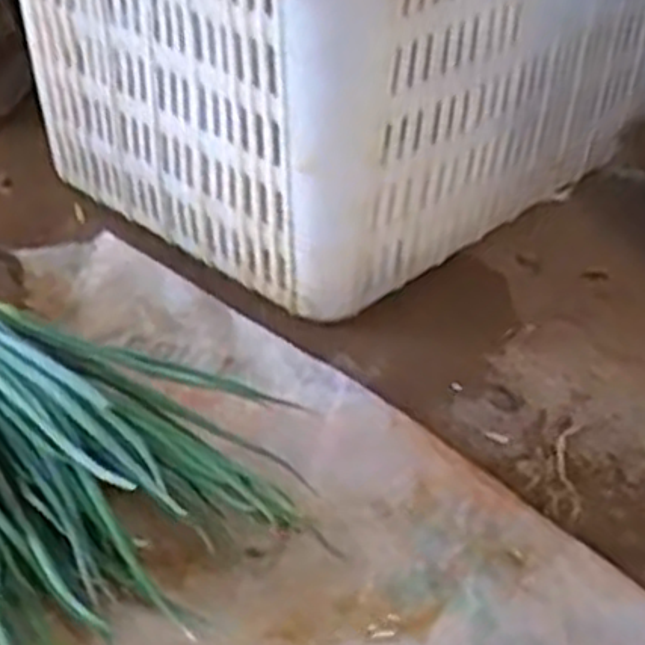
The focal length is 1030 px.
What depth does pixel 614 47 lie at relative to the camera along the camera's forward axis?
1.073 metres

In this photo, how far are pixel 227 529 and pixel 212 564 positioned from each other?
0.025 meters

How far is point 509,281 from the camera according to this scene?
3.258 feet

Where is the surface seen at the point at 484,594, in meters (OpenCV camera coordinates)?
(0.101, 0.170, 0.664)

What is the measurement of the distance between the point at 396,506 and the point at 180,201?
0.365 meters

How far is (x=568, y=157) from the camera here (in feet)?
3.573

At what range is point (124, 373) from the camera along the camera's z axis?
737mm

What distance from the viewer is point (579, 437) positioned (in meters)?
0.791

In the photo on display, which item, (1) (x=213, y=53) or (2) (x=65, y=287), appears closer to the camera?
(1) (x=213, y=53)

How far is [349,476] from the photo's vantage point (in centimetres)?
73.7

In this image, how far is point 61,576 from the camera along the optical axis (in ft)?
2.015

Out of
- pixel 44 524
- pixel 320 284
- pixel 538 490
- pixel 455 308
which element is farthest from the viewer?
pixel 455 308

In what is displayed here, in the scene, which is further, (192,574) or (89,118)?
(89,118)

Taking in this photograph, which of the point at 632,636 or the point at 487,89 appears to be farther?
the point at 487,89

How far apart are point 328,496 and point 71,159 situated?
488 mm

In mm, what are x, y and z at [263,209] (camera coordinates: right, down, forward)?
(-49, -94, 846)

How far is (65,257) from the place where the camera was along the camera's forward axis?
37.38 inches

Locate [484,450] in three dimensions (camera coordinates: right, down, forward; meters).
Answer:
(0.122, 0.096, 0.791)

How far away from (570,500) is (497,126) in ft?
1.136

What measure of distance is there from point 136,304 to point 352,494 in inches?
11.66

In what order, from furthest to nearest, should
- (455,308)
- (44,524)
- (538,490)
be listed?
1. (455,308)
2. (538,490)
3. (44,524)

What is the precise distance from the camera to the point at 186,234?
950 mm

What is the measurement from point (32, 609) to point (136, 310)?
335 millimetres
